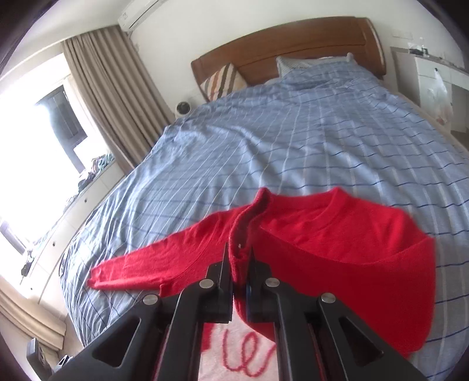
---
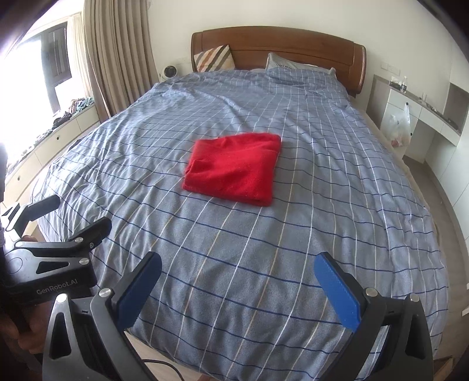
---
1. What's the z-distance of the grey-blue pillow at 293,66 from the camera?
Maybe 47.3 in.
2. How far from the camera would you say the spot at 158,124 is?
About 24.5 in.
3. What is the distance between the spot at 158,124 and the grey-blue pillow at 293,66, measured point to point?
Best guess: 52.3 in.
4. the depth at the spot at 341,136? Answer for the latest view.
21.3 in or so.
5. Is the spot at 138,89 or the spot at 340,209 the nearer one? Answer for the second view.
It looks like the spot at 340,209 is nearer.
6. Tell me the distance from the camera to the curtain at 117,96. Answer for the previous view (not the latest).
Somewhere near 56.7 in.
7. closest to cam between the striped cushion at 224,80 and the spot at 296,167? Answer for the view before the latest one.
the spot at 296,167
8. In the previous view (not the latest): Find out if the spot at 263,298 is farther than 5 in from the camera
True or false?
false
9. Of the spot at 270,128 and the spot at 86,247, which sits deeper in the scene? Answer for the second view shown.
The spot at 270,128 is deeper.
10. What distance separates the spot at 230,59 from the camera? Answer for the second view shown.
55.2 in, roughly.
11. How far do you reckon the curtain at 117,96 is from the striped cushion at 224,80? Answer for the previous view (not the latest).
I'd say 48.6 in.
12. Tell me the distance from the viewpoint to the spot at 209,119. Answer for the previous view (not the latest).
Maybe 39.0 in.
